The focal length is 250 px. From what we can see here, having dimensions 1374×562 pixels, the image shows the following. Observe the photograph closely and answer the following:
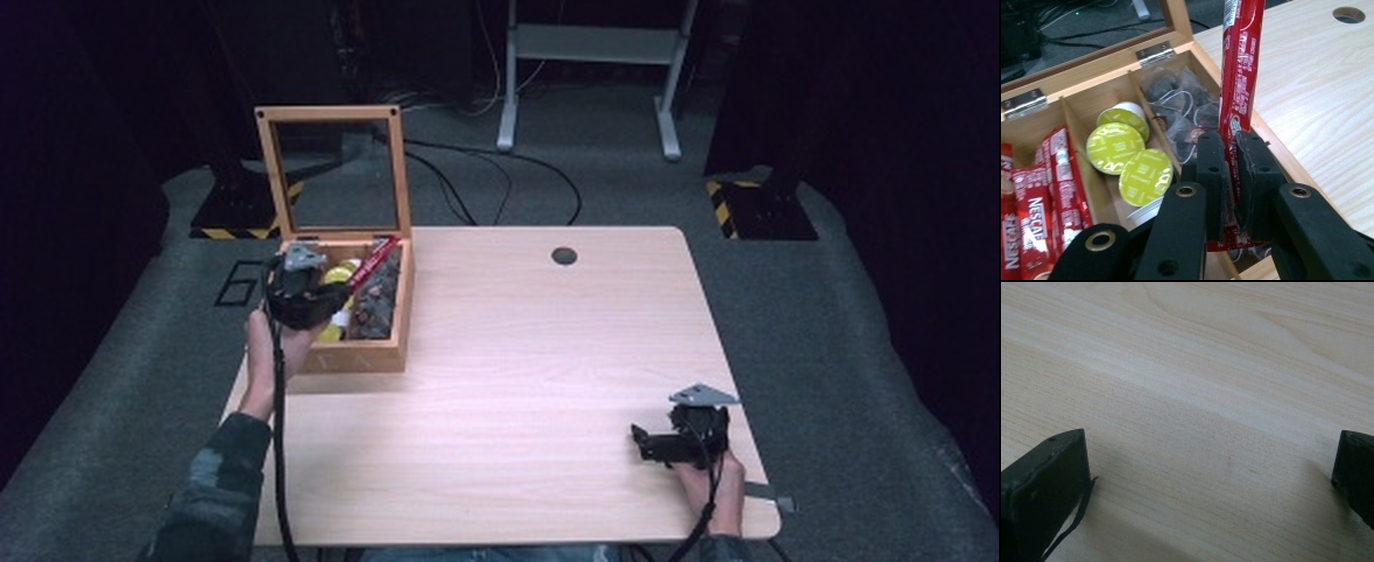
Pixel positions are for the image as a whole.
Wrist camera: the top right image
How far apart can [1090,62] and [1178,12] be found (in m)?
0.103

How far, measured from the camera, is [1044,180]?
216mm

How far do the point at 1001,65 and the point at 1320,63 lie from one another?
165.1 centimetres

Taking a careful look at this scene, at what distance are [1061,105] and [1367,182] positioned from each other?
1.033ft

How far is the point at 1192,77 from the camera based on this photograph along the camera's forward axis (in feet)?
0.846

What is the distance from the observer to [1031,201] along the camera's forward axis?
0.200 meters

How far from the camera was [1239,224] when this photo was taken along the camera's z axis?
3.53 inches

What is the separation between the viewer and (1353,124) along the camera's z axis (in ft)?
0.921

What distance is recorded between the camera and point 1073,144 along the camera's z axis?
0.220m

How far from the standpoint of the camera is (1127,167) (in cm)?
23.9

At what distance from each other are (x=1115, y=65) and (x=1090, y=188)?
0.429ft

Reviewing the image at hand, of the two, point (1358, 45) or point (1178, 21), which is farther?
point (1358, 45)

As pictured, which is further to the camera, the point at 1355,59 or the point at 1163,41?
the point at 1355,59

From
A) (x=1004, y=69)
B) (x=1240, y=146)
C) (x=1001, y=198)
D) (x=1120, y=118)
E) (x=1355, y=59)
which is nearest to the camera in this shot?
(x=1240, y=146)

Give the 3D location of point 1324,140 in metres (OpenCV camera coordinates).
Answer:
(0.155, 0.001, 0.274)

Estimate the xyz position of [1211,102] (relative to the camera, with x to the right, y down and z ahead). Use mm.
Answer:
(24, -37, 249)

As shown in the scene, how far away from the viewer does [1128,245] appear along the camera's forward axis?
6.3cm
